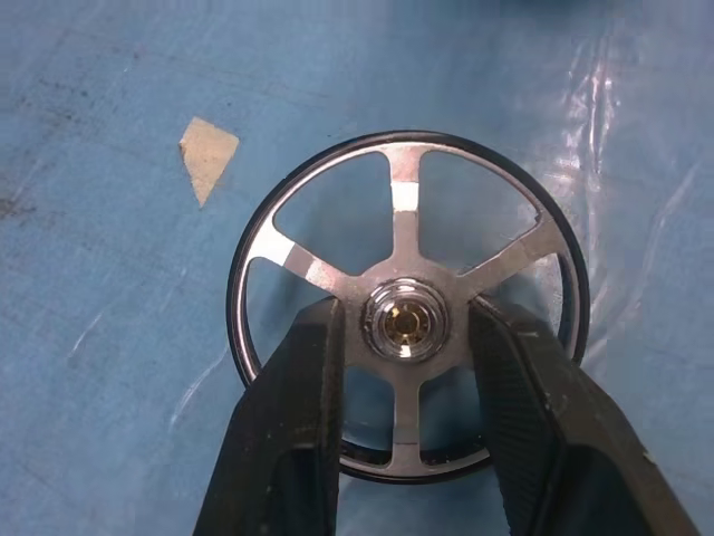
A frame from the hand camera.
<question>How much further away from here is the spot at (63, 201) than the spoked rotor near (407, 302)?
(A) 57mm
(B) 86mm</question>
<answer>B</answer>
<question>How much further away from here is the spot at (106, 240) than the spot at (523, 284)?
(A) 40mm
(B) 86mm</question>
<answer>A</answer>
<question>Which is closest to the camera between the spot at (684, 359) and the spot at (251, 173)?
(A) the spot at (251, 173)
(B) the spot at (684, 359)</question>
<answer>B</answer>
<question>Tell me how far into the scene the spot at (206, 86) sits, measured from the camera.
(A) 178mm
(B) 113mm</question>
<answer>A</answer>
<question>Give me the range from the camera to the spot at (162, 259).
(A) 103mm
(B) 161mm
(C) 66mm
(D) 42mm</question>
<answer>B</answer>
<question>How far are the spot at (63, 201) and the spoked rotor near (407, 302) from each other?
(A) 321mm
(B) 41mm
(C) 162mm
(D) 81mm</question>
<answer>C</answer>
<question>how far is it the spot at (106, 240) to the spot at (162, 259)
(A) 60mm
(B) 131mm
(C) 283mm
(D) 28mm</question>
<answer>D</answer>
